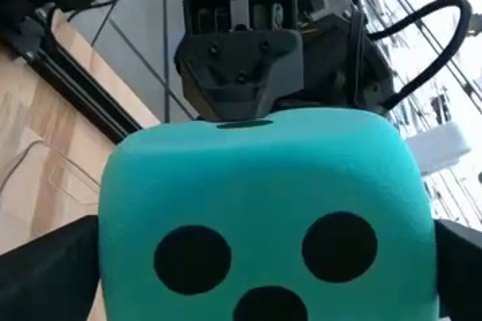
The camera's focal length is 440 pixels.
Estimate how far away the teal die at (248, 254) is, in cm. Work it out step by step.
Real size ≈ 7.4 cm
Opposite edges: (100, 254), (434, 254)
Size in the image = 434 − 100 = 334 px
Distance from the camera = focal length × real size ÷ size in the image = 440 × 7.4 ÷ 334 = 9.7 cm
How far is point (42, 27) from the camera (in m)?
0.64
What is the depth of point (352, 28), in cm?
30.8
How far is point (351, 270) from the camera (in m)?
0.10
